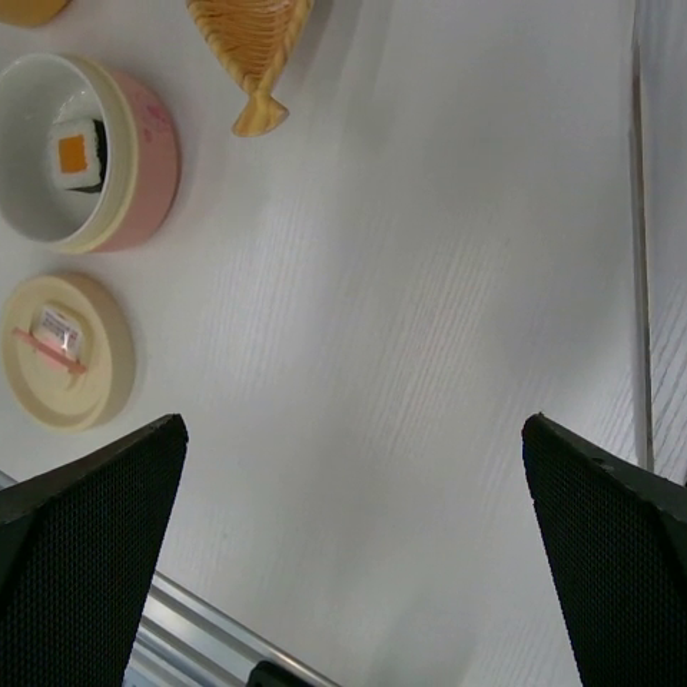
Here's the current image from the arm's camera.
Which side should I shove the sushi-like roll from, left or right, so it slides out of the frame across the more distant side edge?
left
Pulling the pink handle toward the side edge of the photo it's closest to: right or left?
left
